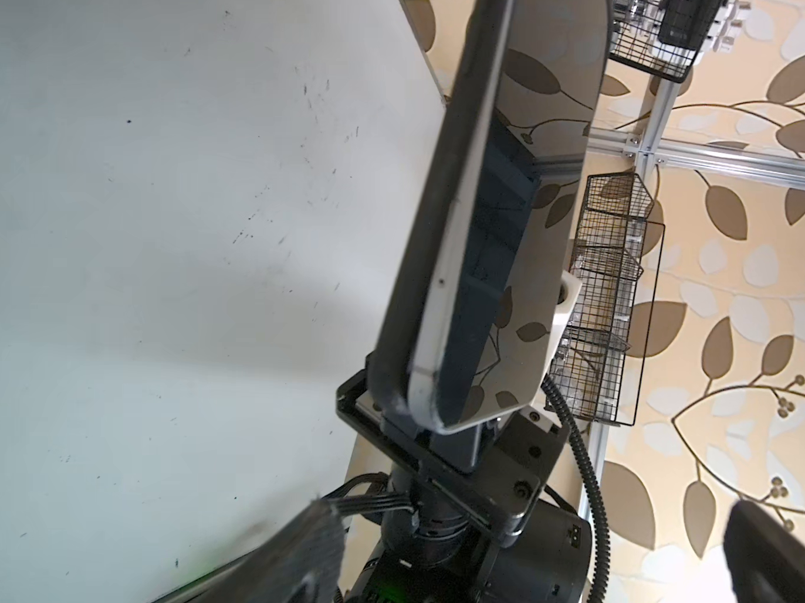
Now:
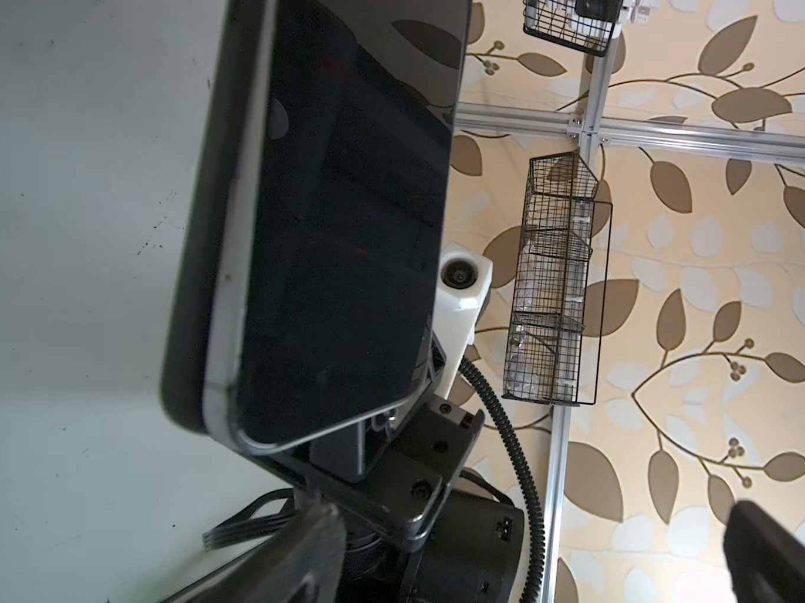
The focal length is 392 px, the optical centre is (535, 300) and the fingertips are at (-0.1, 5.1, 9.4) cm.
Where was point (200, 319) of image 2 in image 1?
[413, 314]
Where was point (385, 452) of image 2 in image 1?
[489, 449]
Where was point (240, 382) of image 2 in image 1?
[441, 369]
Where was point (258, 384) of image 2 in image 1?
[447, 373]
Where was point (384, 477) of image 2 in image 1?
[487, 473]
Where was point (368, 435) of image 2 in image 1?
[483, 431]
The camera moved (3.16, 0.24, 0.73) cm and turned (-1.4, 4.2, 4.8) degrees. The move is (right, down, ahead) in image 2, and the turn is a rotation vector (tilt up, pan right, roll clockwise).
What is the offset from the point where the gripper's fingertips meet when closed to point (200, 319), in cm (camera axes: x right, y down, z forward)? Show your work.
In image 1: (413, 314)
Lens distortion: small
Without the rotation = (413, 314) rotated by (1.4, -4.2, -4.8) degrees = (382, 316)
Parallax in x = 382 − 200 = 182 px
Pixels from centre = 382 − 535 = -153 px
Depth = (focal length × move right − pixels from centre × move ahead) ÷ parallax = (392 × 3.16 − (-153) × 0.73) ÷ 182 = (1238.72 − (-111.69)) ÷ 182 = 1350.41 ÷ 182 = 7.4 cm
Right of the camera = (x − centre x) × depth ÷ focal length = (200 − 535) × 7.4 ÷ 392 = -6.3 cm
Down from the camera = (y − centre y) × depth ÷ focal length = (319 − 300) × 7.4 ÷ 392 = 0.4 cm
Offset = (right, down, depth) − fingertips = (-6.3, 0.4, 7.4) − (-0.1, 5.1, 9.4) = (-6.2, -4.7, -2.0) cm
Between the fingers? no
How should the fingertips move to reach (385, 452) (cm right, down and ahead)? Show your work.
In image 1: (489, 449)
Lens distortion: small
Without the rotation = (489, 449) rotated by (1.4, -4.2, -4.8) degrees = (472, 444)
Parallax in x = 472 − 385 = 87 px
Pixels from centre = 472 − 535 = -63 px
Depth = (focal length × move right − pixels from centre × move ahead) ÷ parallax = (392 × 3.16 − (-63) × 0.73) ÷ 87 = (1238.72 − (-45.99)) ÷ 87 = 1284.71 ÷ 87 = 14.8 cm
Right of the camera ≈ -5.7 cm
Down from the camera ≈ 5.4 cm
Offset = (right, down, depth) − fingertips = (-5.7, 5.4, 14.8) − (-0.1, 5.1, 9.4) = (-5.6, 0.3, 5.4) cm
Between the fingers? no
